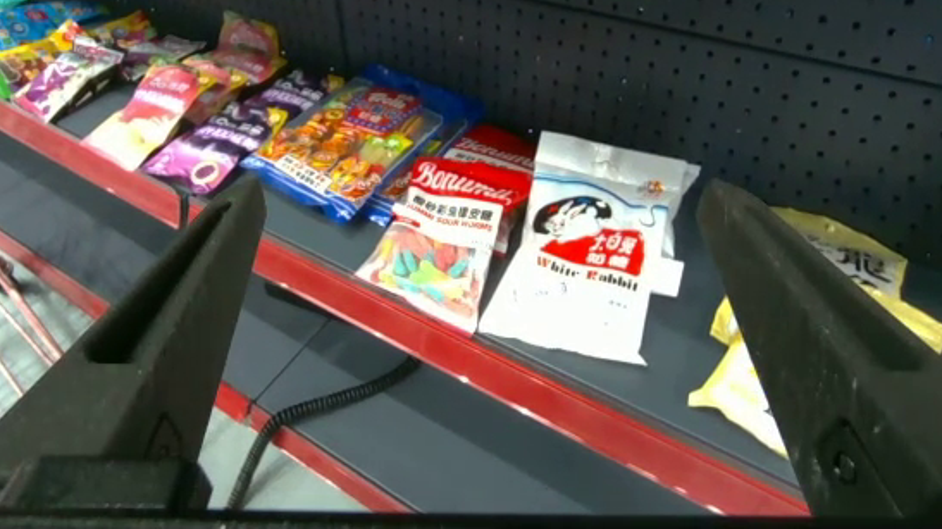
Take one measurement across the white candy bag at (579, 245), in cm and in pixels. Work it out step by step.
Physical size ≈ 12.5 cm
Endpoints: (523, 232), (667, 267)
Size in the image = √((667 − 523)² + (267 − 232)²) = 148 px
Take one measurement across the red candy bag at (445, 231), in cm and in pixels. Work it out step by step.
Physical size ≈ 10.0 cm
Endpoints: (394, 212), (491, 249)
Size in the image = √((491 − 394)² + (249 − 212)²) = 104 px
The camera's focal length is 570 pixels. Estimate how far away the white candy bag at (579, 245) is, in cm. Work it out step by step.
Distance = focal length × physical size ÷ size in the image = 570 × 12.5 ÷ 148 = 48.1 cm
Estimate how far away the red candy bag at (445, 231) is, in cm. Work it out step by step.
Distance = focal length × physical size ÷ size in the image = 570 × 10.0 ÷ 104 = 54.8 cm
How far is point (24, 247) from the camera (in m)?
1.12
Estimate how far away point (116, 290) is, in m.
1.04
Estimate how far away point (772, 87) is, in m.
0.51
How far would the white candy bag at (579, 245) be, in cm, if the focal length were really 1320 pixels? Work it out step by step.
Distance = focal length × physical size ÷ size in the image = 1320 × 12.5 ÷ 148 = 111.5 cm
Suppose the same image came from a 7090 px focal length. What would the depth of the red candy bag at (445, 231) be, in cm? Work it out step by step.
Distance = focal length × physical size ÷ size in the image = 7090 × 10.0 ÷ 104 = 681.7 cm
